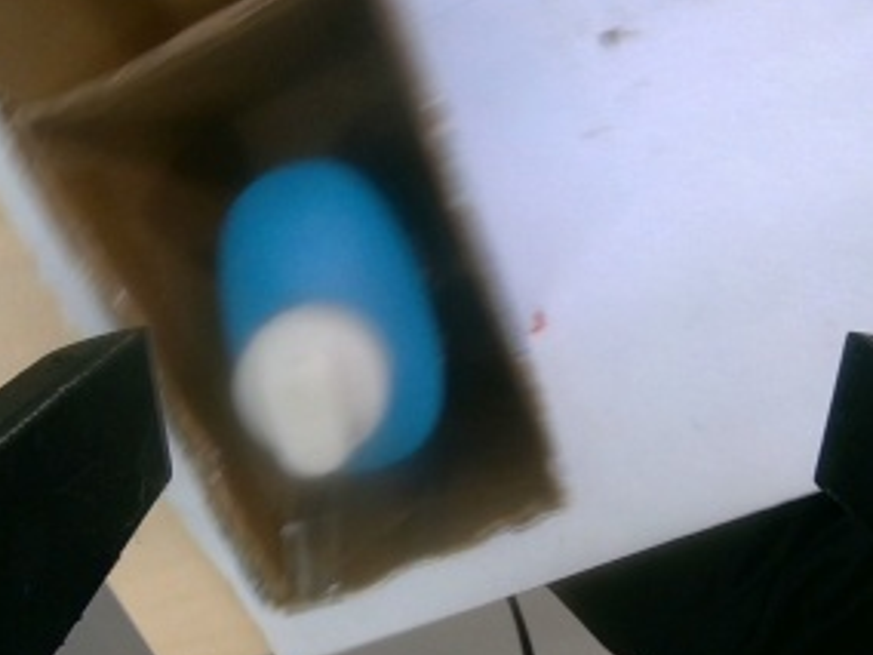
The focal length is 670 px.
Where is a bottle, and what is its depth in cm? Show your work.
Pixel: (333, 269)
Edges: (312, 158), (349, 472)
Span in the image = sqrt((349 - 312)**2 + (472 - 158)**2) = 316 px
Physical span ~ 8.5 cm
Distance from the camera = focal length * physical span / span in the image = 670 * 8.5 / 316 = 18.0 cm
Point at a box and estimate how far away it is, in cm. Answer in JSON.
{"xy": [124, 130], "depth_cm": 20.2}
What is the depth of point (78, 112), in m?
0.167
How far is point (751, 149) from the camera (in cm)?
30.9
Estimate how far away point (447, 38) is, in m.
0.302
